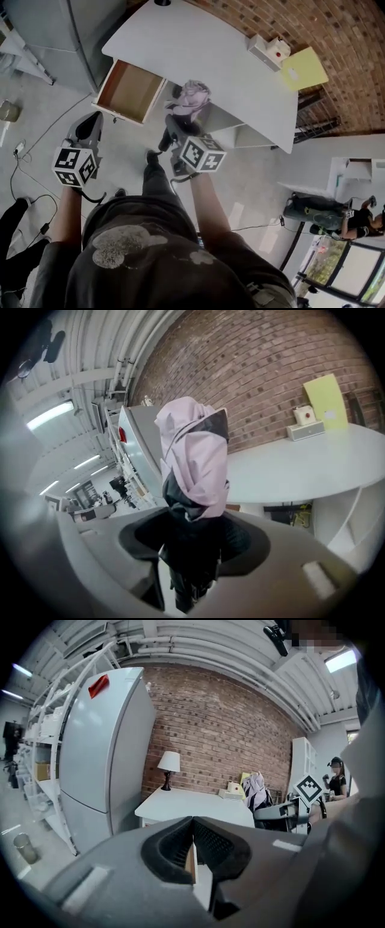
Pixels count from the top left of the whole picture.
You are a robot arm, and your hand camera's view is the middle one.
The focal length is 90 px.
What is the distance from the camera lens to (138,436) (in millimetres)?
618

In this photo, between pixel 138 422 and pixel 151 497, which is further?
pixel 151 497

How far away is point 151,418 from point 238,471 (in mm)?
818

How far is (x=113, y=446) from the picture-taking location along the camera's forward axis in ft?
5.372

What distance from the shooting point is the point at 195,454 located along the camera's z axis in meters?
0.079

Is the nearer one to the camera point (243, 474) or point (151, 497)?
point (243, 474)

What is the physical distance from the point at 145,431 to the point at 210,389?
2.263 ft

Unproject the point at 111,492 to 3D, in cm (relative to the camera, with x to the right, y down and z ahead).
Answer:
(-496.9, 164.9, 418.6)

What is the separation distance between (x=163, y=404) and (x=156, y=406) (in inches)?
17.35

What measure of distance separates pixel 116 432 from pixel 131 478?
1.094 m

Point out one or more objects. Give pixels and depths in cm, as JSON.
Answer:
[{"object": "umbrella", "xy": [192, 455], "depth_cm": 7.9}]

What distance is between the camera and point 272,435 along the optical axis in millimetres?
579

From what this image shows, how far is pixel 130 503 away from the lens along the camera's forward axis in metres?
3.405

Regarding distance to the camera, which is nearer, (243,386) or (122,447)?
(243,386)

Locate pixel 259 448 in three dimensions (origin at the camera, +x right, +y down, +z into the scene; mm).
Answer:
(488, -124, 620)

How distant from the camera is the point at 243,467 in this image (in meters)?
0.506

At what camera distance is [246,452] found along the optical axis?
26.86 inches

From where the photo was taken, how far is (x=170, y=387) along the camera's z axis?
36.57 inches
